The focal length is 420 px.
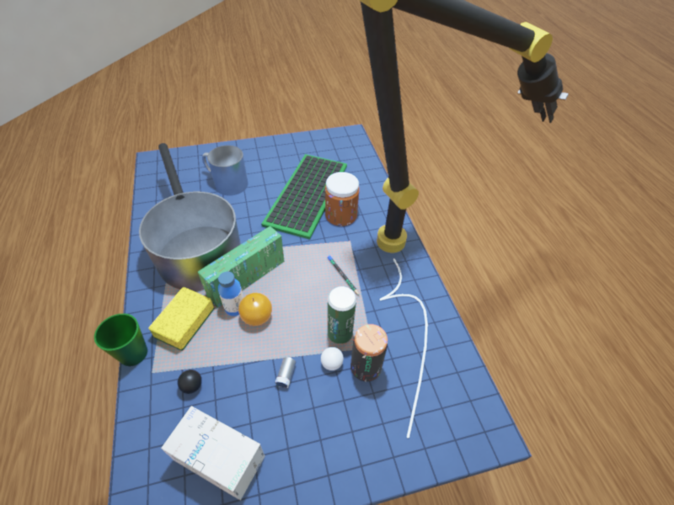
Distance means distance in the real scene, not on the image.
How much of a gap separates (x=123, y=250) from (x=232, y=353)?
137.8cm

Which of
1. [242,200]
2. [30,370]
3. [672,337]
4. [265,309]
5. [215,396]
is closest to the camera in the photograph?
[215,396]

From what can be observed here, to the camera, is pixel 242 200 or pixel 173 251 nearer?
pixel 173 251

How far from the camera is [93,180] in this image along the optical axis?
224.6 centimetres

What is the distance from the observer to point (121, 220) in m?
2.060

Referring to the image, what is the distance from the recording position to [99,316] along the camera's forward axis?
171.4 centimetres

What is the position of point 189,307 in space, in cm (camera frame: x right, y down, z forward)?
(-30.0, 11.2, 84.6)

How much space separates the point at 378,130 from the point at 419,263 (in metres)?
1.811

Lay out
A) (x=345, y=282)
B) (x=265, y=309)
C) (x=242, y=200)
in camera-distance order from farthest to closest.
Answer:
(x=242, y=200) → (x=345, y=282) → (x=265, y=309)

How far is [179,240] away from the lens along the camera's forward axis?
100.8 cm

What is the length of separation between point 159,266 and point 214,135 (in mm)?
1861

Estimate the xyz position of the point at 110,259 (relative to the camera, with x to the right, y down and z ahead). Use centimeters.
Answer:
(-103.2, 3.3, 190.4)

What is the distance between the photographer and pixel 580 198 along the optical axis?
7.383ft

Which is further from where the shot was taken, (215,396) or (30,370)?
(30,370)

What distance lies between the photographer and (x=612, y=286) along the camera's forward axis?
187.5cm

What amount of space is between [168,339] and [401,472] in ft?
1.607

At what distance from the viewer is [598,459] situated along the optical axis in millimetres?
1408

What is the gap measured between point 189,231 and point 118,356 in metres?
0.362

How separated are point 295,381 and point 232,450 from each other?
180 mm

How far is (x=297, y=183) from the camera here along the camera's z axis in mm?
1132

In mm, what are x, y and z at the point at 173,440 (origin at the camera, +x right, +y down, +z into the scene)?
(-257, 295, 653)

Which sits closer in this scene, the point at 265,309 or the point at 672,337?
the point at 265,309

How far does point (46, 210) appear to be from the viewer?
2.092 meters
